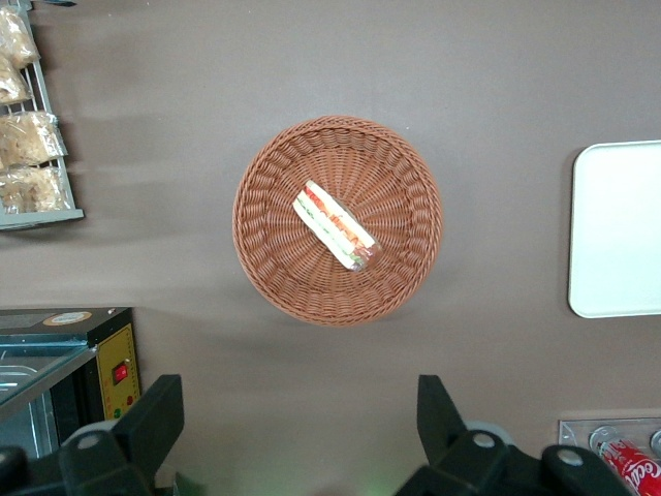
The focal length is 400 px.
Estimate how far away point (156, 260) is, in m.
0.629
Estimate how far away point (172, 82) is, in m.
0.584
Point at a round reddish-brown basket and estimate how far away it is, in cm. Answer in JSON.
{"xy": [354, 157], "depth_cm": 58.4}
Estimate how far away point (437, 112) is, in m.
0.584
